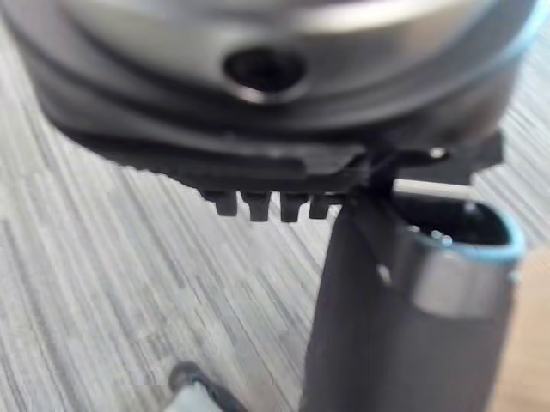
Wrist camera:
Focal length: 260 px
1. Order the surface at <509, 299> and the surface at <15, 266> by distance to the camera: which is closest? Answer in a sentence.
It looks like the surface at <509, 299> is nearer.
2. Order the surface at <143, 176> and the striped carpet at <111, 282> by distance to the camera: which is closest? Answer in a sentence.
It looks like the striped carpet at <111, 282> is nearer.
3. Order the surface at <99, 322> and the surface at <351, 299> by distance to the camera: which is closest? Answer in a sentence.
It looks like the surface at <351, 299> is nearer.
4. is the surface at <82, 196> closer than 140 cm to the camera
Yes.
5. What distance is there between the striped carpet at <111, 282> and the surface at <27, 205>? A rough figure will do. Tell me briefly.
About 26 cm apart.
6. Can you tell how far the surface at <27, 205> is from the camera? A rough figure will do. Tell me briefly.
Somewhere near 55 cm.
